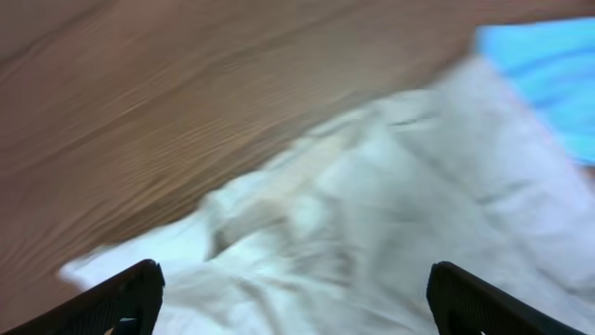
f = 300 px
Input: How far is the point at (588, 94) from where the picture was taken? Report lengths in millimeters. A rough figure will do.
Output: 251 mm
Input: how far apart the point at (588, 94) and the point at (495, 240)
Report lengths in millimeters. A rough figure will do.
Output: 145 mm
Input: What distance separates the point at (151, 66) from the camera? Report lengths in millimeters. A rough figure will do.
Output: 382 mm
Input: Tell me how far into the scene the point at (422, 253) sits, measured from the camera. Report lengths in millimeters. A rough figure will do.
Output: 294 mm
